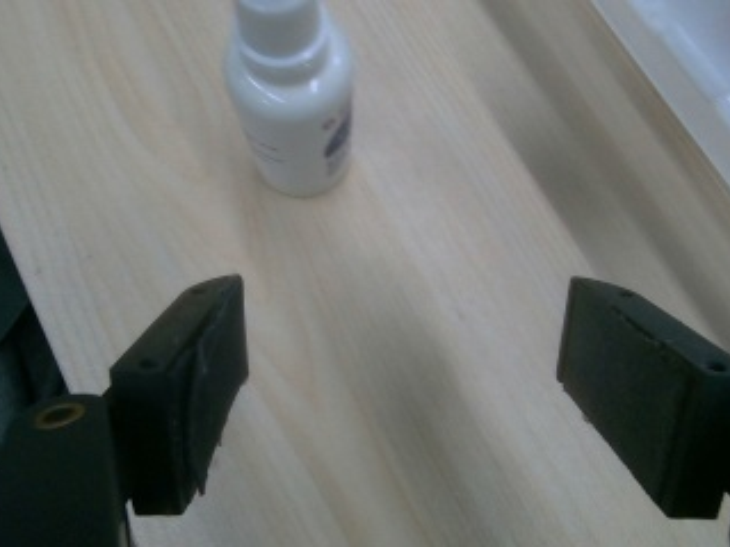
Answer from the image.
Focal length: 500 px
Looking through the camera, pixel (x=258, y=450) is about 142 mm away.
Of the pair pixel (x=466, y=504) and pixel (x=192, y=461), the one farther out is pixel (x=466, y=504).
The photo places pixel (x=110, y=192) at a depth of 156 mm.
From where the picture was taken, pixel (x=630, y=233) is about 161 mm away.
From the look of it, pixel (x=436, y=361) is 150 mm from the camera.
Pixel (x=142, y=322) is at a depth of 148 mm.
The segment joining pixel (x=192, y=461) and pixel (x=258, y=450) has a length of 76 mm.
